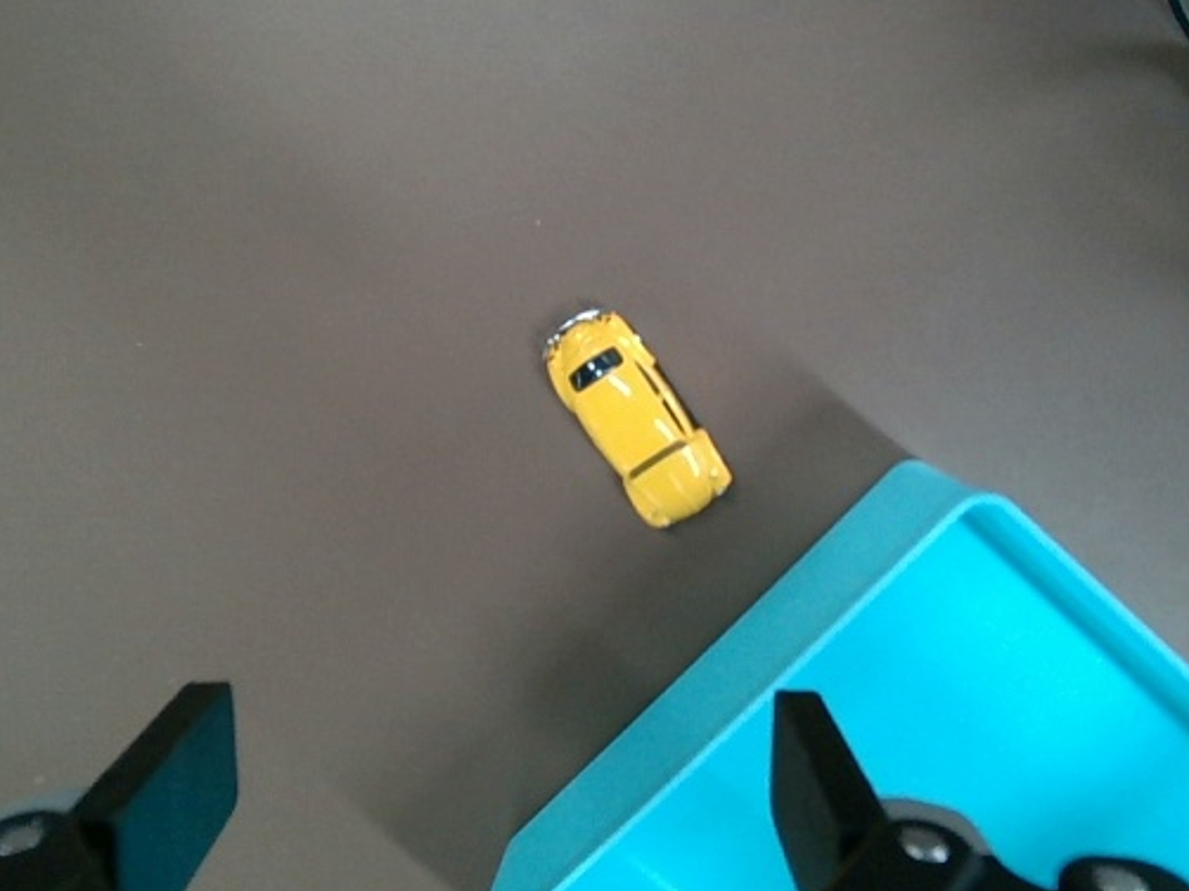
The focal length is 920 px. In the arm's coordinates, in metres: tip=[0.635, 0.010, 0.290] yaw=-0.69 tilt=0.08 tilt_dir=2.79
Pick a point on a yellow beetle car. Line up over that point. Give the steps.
Yellow beetle car: pixel (609, 382)
Where the gripper would land: (586, 423)
Gap right in the picture ≈ 0.011 m
Gap up in the picture ≈ 0.020 m
Picture right, in the arm's axes = (cos(yaw), sin(yaw)) = (cos(-0.69), sin(-0.69)) = (0.771, -0.637)
Picture up, in the arm's axes = (-sin(yaw), cos(yaw)) = (0.637, 0.771)
Move = gap right × picture right + gap up × picture up = 0.011 × (0.771, -0.637) + 0.020 × (0.637, 0.771) = (0.021, 0.008) m
New position = tip + move = (0.635, 0.010) + (0.021, 0.008) = (0.656, 0.018) m
Length of the move = √(0.021² + 0.008²) = 0.022 m
Lined up before the move (within 0.02 m)? 0.022 ≥ 0.02, so no
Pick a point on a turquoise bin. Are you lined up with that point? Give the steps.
Turquoise bin: pixel (995, 690)
Where the gripper would land: (586, 423)
Gap right in the picture ≈ 0.201 m
Gap up in the picture ≈ -0.140 m
Picture right, in the arm's axes = (cos(yaw), sin(yaw)) = (cos(-0.69), sin(-0.69)) = (0.771, -0.637)
Picture up, in the arm's axes = (-sin(yaw), cos(yaw)) = (0.637, 0.771)
Move = gap right × picture right + gap up × picture up = 0.201 × (0.771, -0.637) + (-0.140) × (0.637, 0.771) = (0.066, -0.236) m
New position = tip + move = (0.635, 0.010) + (0.066, -0.236) = (0.701, -0.226) m
Length of the move = √(0.066² + (-0.236)²) = 0.245 m
Lined up (within 0.02 m)? 0.245 ≥ 0.02, so no
